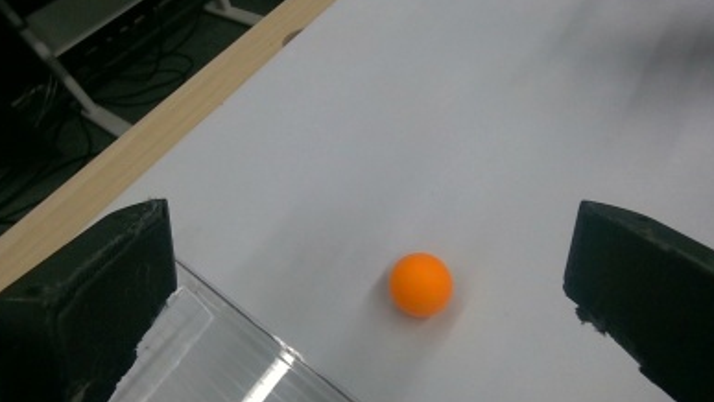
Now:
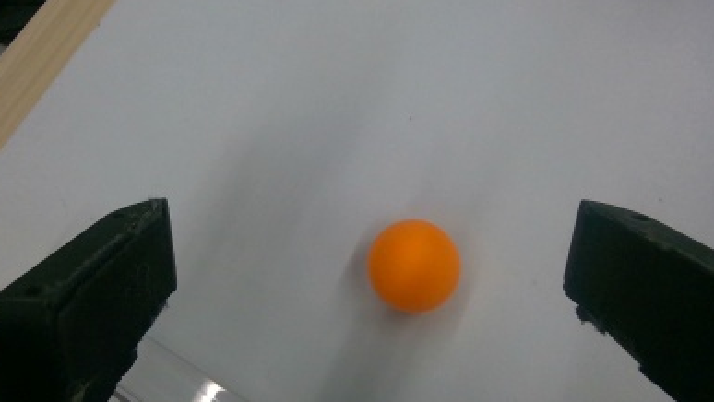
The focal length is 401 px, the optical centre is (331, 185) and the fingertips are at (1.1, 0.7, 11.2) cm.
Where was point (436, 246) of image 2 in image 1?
[436, 269]
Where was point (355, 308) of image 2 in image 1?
[375, 315]
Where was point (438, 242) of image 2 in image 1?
[437, 267]
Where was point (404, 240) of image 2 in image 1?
[413, 264]
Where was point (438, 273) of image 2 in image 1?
[435, 287]
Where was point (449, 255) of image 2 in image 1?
[444, 277]
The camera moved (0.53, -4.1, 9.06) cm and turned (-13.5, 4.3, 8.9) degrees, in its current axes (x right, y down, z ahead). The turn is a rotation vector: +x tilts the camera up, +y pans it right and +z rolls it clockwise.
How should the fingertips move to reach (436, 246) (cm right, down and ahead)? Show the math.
Match in image 1: (436, 269)
Lens distortion: small
Corrected for the turn = (436, 269) rotated by (13.5, -4.3, -8.9) degrees = (407, 159)
Disparity in y = 159 - 246 = -87 px
Pixels from centre = 159 - 185 = -26 px
Depth = (focal length × move down - pixels from centre × move ahead) / disparity = (401 × (-4.1) - (-26) × 9.06) / (-87) = (-1644.1 - (-235.56)) / (-87) = -1408.54 / (-87) = 16.2 cm
Right of the camera = (x - centre x) × depth / focal length = (436 - 331) × 16.2 / 401 = 4.2 cm
Down from the camera = (y - centre y) × depth / focal length = (246 - 185) × 16.2 / 401 = 2.5 cm
Offset = (right, down, depth) - fingertips = (4.2, 2.5, 16.2) - (1.1, 0.7, 11.2) = (3.1, 1.8, 5.0) cm
Between the fingers? no
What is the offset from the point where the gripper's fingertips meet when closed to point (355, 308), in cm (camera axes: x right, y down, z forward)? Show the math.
Match in image 1: (375, 315)
Lens distortion: small
Corrected for the turn = (375, 315) rotated by (13.5, -4.3, -8.9) degrees = (355, 211)
Disparity in y = 211 - 308 = -97 px
Pixels from centre = 211 - 185 = 26 px
Depth = (focal length × move down - pixels from centre × move ahead) / disparity = (401 × (-4.1) - 26 × 9.06) / (-97) = (-1644.1 - 235.56) / (-97) = -1879.66 / (-97) = 19.4 cm
Right of the camera = (x - centre x) × depth / focal length = (355 - 331) × 19.4 / 401 = 1.2 cm
Down from the camera = (y - centre y) × depth / focal length = (308 - 185) × 19.4 / 401 = 6.0 cm
Offset = (right, down, depth) - fingertips = (1.2, 6.0, 19.4) - (1.1, 0.7, 11.2) = (0.1, 5.3, 8.2) cm
Between the fingers? no
